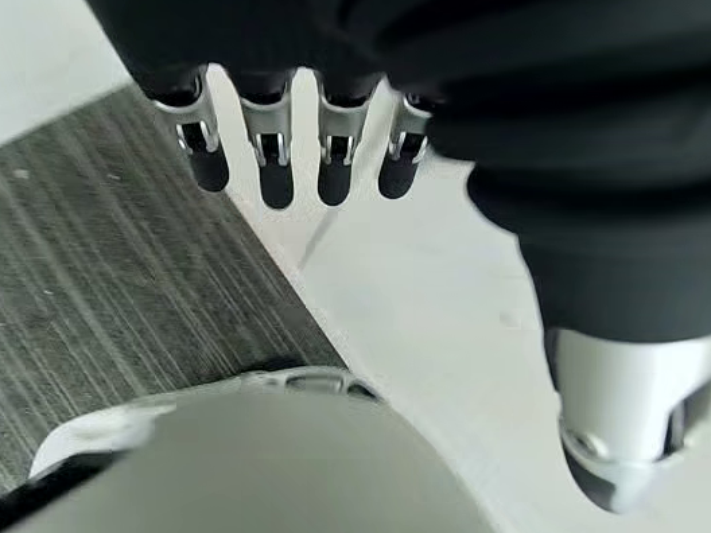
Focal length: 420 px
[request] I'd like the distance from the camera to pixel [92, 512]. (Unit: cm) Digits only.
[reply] 10.3
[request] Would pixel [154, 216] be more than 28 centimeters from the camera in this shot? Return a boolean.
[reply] True
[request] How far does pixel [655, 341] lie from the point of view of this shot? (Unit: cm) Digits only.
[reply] 7.1
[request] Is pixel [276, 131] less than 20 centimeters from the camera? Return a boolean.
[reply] True
